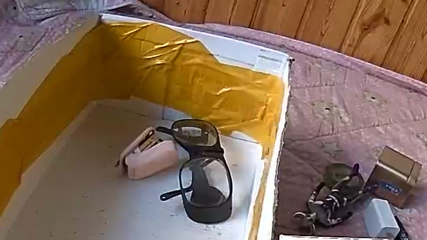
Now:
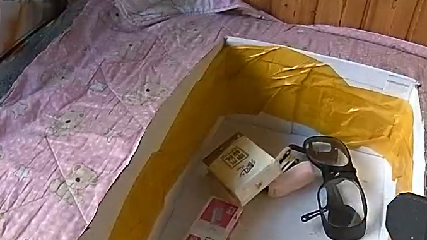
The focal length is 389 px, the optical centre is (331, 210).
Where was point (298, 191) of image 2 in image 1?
[161, 172]
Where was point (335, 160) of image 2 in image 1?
[203, 142]
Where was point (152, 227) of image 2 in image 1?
[7, 203]
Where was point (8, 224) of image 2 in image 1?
out of view
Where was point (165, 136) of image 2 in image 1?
[25, 104]
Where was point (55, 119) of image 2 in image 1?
out of view
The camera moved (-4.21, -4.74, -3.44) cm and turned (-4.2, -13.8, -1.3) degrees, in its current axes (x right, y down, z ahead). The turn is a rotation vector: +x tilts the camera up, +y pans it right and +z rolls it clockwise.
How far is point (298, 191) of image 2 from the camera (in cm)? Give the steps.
Match in image 1: (161, 172)
Lens distortion: too large to triangulate
Depth by eye ~ 42.6 cm
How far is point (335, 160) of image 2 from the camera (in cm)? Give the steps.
Match in image 1: (203, 142)
Lens distortion: too large to triangulate
Depth by eye ~ 46.0 cm
